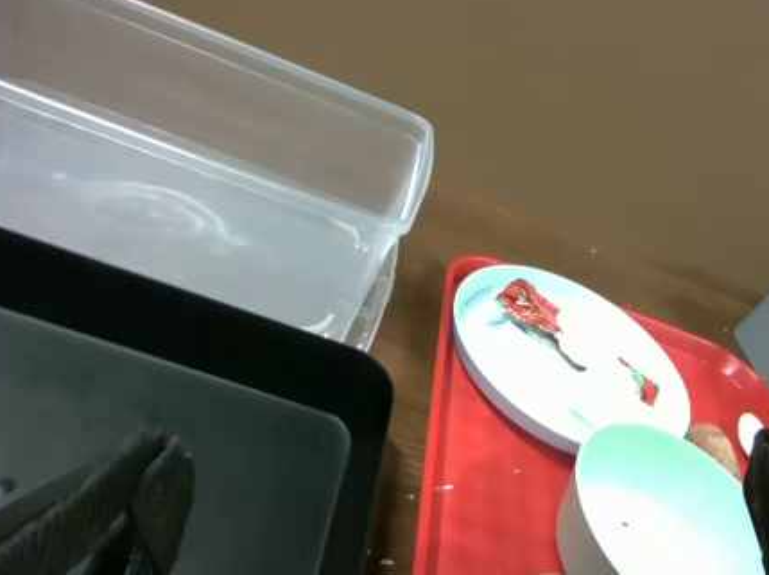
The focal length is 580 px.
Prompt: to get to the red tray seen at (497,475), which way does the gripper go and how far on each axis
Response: 0.016 meters right / 0.176 meters down / 0.161 meters forward

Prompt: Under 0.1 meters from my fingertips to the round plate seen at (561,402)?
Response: no

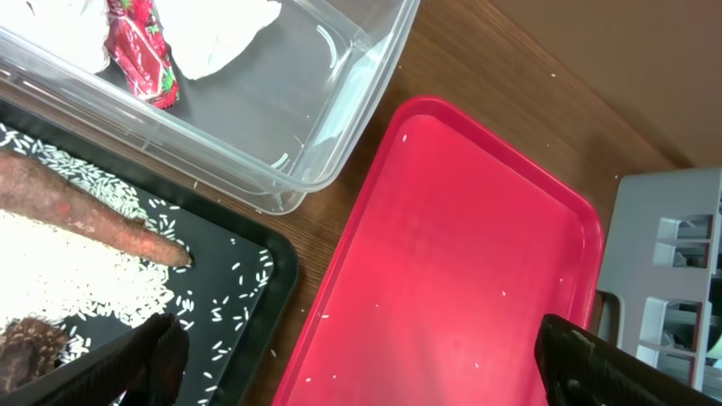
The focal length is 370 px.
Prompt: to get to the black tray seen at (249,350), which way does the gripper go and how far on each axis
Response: 0.080 meters left / 0.139 meters down / 0.120 meters forward

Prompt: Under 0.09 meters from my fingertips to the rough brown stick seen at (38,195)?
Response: no

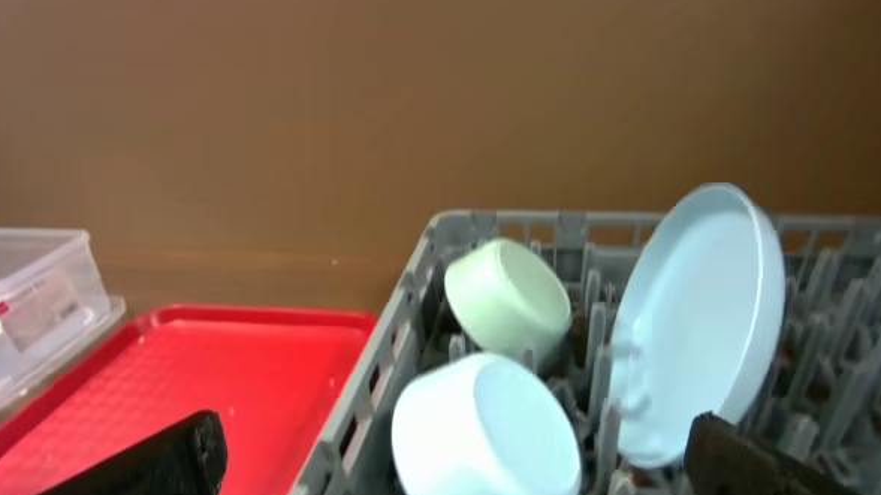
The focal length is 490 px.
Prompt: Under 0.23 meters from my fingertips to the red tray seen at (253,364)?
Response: no

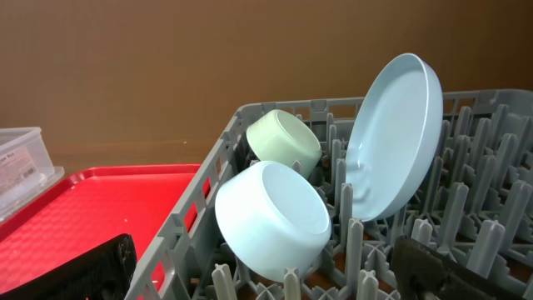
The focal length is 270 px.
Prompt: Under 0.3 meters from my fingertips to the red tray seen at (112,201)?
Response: no

